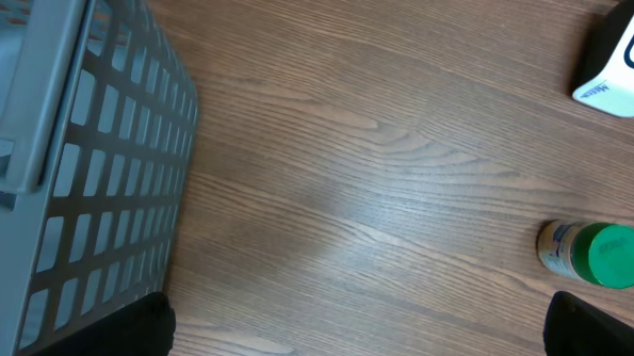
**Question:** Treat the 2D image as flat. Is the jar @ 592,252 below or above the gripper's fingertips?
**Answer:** above

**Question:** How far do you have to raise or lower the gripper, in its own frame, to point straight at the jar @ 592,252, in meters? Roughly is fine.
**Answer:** 0.13 meters down

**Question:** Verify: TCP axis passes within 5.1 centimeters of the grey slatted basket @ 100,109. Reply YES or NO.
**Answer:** NO

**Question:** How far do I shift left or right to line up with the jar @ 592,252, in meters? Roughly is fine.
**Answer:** 0.25 meters right

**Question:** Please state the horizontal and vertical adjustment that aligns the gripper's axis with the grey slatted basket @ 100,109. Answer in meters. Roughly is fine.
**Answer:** 0.12 meters left and 0.03 meters up

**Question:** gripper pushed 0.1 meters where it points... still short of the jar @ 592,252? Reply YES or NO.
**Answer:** YES

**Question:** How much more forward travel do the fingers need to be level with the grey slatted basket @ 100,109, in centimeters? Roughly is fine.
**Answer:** 10 centimeters

